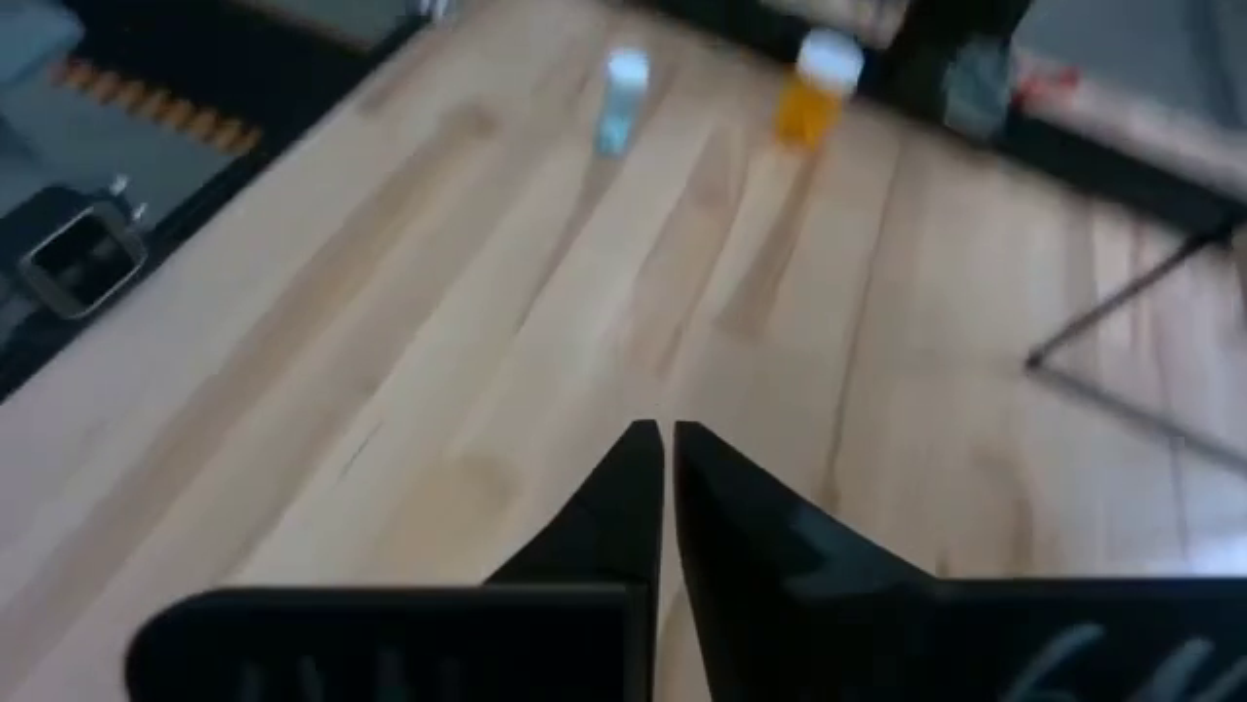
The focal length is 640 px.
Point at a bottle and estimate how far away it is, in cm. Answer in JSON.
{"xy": [821, 86], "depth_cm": 45.0}
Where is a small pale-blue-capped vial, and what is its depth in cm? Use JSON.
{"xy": [626, 61], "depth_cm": 41.5}
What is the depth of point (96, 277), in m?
0.31
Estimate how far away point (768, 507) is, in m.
0.07
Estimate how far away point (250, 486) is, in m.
0.29
